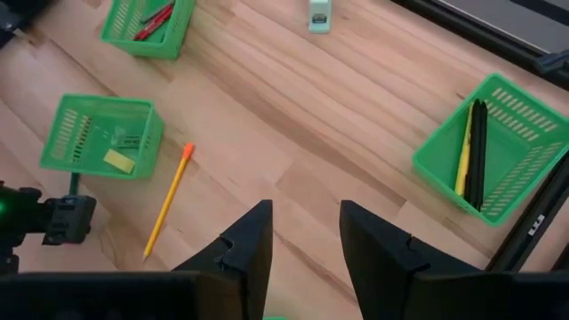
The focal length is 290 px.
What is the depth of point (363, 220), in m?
0.09
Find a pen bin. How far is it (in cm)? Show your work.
Location: (528, 127)
Endpoints: (449, 198), (537, 100)
Apparent span = sqrt((537 - 449)^2 + (198 - 100)^2) = 132 px
Actual span: about 15.5 cm
Distance from the camera = focal length * actual span / apparent span = 290 * 15.5 / 132 = 34.1 cm
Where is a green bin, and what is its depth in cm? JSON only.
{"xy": [123, 26], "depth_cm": 47.2}
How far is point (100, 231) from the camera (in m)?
0.42
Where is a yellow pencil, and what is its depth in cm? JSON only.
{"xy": [188, 149], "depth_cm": 43.0}
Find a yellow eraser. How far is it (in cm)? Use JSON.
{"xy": [116, 159], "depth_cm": 43.9}
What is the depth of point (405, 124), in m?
0.40
